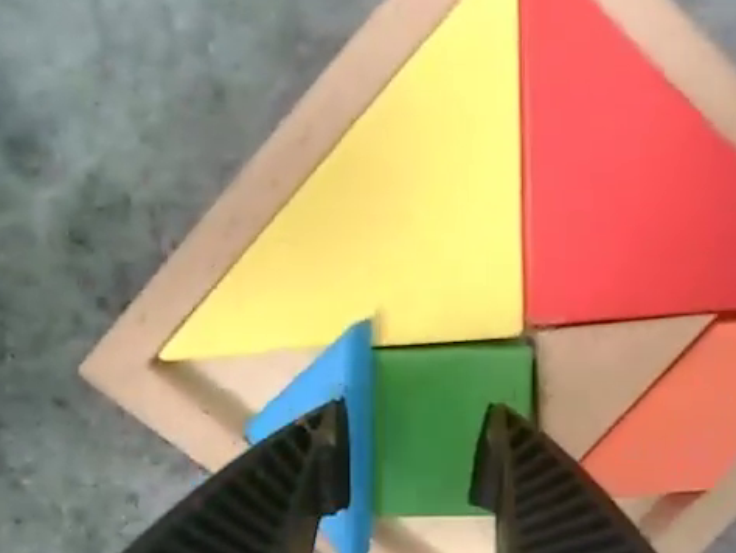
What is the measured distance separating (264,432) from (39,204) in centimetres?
6.0

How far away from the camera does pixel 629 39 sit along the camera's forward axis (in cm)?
12.4

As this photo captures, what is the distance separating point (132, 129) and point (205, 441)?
6.0 cm

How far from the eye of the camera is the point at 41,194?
13.5cm

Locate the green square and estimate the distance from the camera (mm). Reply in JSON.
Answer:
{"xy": [430, 398], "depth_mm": 134}

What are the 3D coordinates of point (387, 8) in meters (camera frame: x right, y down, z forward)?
(0.003, -0.046, 0.124)

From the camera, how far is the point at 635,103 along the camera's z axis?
126 mm

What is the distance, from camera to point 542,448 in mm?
109

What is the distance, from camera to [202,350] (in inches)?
5.22

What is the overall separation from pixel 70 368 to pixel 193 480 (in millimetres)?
33

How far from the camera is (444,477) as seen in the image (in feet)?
0.449

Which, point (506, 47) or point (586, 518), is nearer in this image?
point (586, 518)

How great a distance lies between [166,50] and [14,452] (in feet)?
0.278

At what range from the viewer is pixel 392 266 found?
0.431 ft

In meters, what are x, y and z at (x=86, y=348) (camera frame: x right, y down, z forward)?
(-0.055, 0.014, 0.140)

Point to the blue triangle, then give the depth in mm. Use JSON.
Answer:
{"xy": [337, 392], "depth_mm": 127}

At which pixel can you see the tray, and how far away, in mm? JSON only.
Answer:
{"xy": [275, 174], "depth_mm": 128}

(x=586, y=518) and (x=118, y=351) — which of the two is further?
(x=118, y=351)

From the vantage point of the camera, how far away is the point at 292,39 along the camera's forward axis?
132 mm
